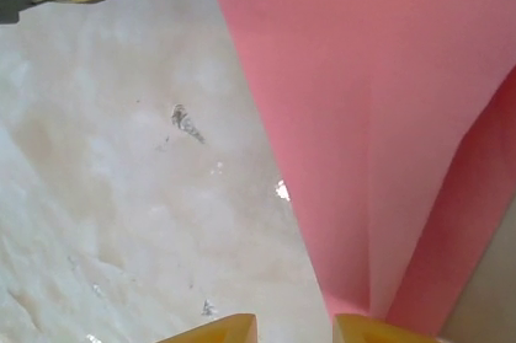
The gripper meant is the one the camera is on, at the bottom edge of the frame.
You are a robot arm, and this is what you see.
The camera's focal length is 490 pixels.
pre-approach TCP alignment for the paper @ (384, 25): Right by 16 mm, up by 55 mm
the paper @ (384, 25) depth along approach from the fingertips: 22 mm
